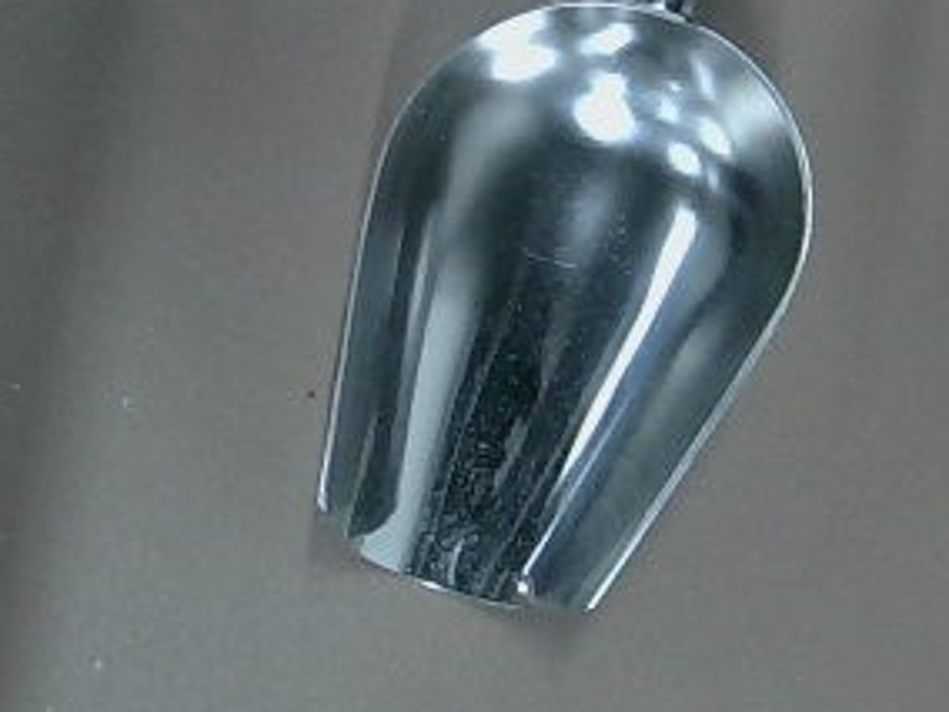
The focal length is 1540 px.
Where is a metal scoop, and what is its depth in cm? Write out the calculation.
Position in the image: (589, 202)
Edge pixels: (501, 24), (807, 208)
Apparent span = sqrt((807 - 501)^2 + (208 - 24)^2) = 357 px
True span: about 8.0 cm
Distance = focal length * true span / apparent span = 1540 * 8.0 / 357 = 34.5 cm
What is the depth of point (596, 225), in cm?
35.9
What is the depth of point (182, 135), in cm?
38.4
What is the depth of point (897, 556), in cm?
38.1
